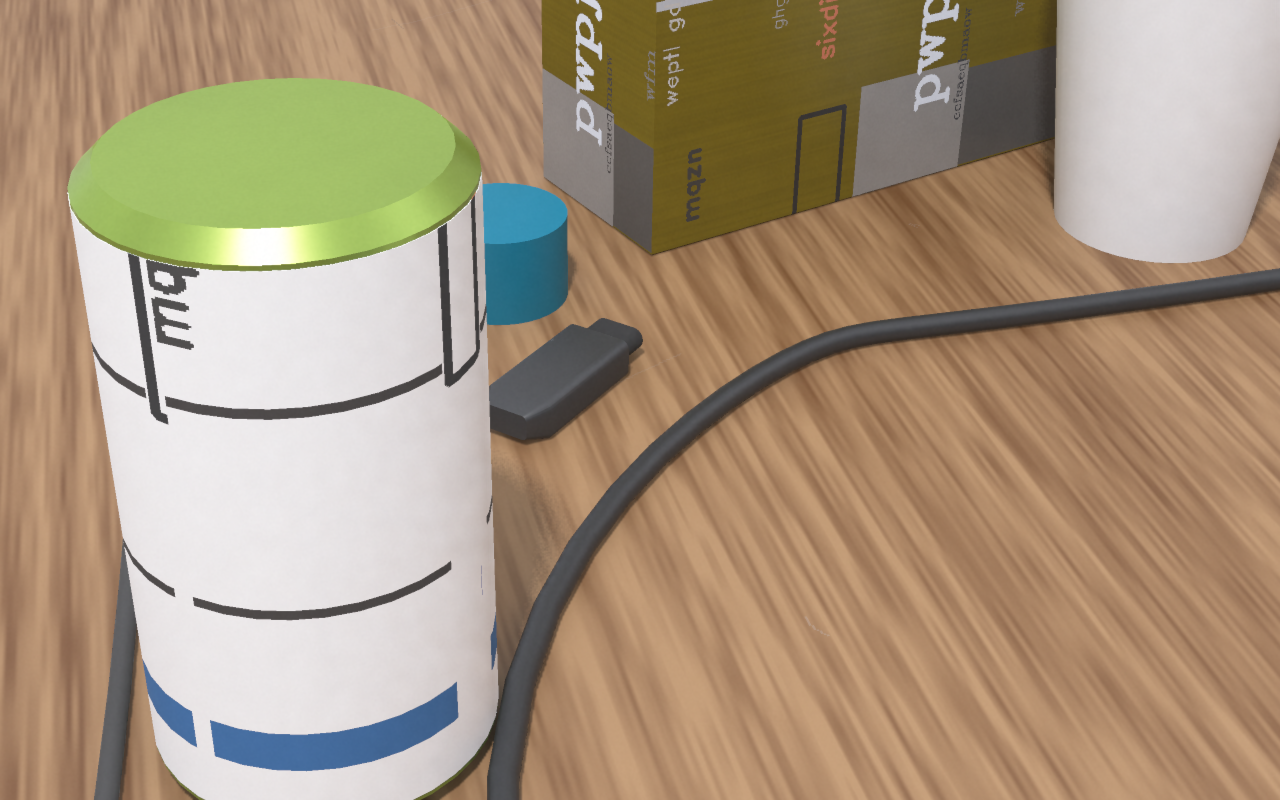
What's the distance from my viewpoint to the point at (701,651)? Roughly 38.9 centimetres from the viewpoint.
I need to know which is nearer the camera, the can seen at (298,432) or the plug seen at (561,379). That would be the can.
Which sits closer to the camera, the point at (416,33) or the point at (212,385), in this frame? Looks like the point at (212,385).
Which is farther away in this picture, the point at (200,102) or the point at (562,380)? I'd go with the point at (562,380).
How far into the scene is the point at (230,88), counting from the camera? The camera is 32.4 centimetres from the point at (230,88).
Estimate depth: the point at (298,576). Roughly 30.9 centimetres.
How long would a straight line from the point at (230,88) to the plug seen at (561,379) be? 15.1 centimetres or so.
